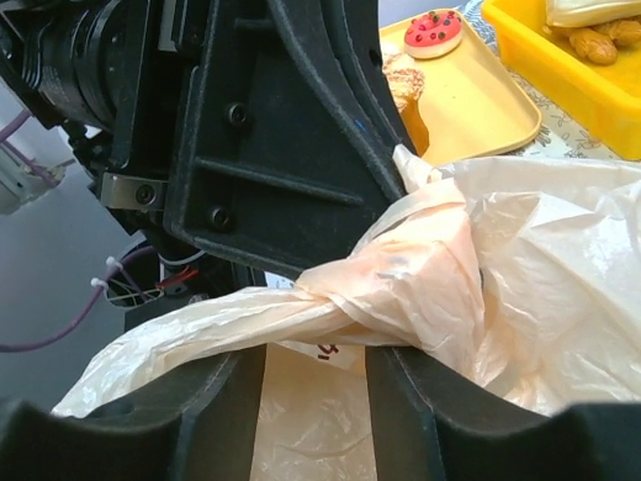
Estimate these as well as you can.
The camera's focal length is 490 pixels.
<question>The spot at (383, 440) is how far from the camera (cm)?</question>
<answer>10.6 cm</answer>
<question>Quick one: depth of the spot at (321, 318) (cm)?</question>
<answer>9.6 cm</answer>
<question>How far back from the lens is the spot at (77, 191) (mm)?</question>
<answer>644 mm</answer>
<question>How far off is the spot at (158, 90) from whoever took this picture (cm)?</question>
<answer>13.8 cm</answer>
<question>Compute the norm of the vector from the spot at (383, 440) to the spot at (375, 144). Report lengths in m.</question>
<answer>0.069 m</answer>
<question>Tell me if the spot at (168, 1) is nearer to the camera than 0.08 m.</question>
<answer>No</answer>
